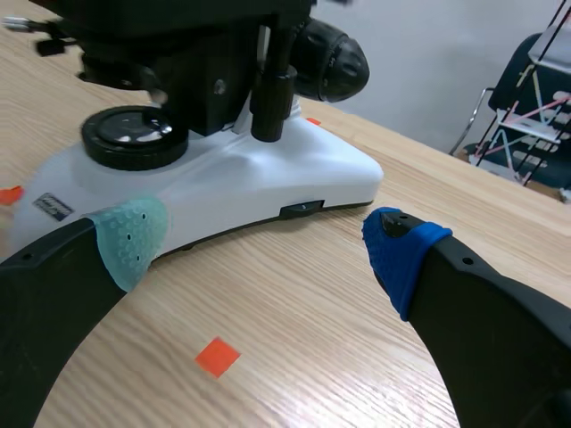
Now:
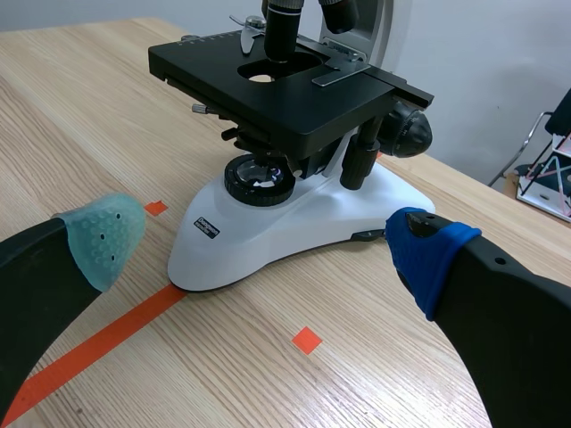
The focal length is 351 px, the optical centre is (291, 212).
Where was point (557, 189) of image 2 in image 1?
[505, 164]
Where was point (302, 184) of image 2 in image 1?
[201, 142]
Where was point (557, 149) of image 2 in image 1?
[502, 122]
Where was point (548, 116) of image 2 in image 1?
[490, 92]
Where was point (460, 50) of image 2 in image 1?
[400, 30]
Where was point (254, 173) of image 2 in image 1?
[125, 128]
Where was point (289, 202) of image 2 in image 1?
[183, 163]
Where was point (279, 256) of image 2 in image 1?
[179, 243]
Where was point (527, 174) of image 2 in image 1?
[476, 152]
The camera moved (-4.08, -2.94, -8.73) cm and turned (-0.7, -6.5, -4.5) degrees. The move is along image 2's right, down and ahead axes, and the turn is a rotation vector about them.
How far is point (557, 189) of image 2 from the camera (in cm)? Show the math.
Match in image 1: (505, 164)
Lens distortion: small
With the camera's turn undone = (505, 164) rotated by (0.7, 6.5, 4.5) degrees = (568, 176)
Shift in y = 176 - 189 = -13 px
Pixels from centre = 176 - 212 = -36 px
Depth = (focal length * move down - pixels from centre * move ahead) / shift = (351 * (-2.94) - (-36) * (-8.73)) / (-13) = (-1031.94 - 314.28) / (-13) = -1346.22 / (-13) = 103.6 cm
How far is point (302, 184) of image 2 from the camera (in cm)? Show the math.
Match in image 1: (201, 142)
Lens distortion: small
With the camera's turn undone = (201, 142) rotated by (0.7, 6.5, 4.5) degrees = (248, 134)
Shift in x = 248 - 302 = -54 px
Pixels from centre = 248 - 291 = -43 px
Depth = (focal length * move right - pixels from centre * move ahead) / shift = (351 * (-4.08) - (-43) * (-8.73)) / (-54) = (-1432.08 - 375.39) / (-54) = -1807.47 / (-54) = 33.5 cm
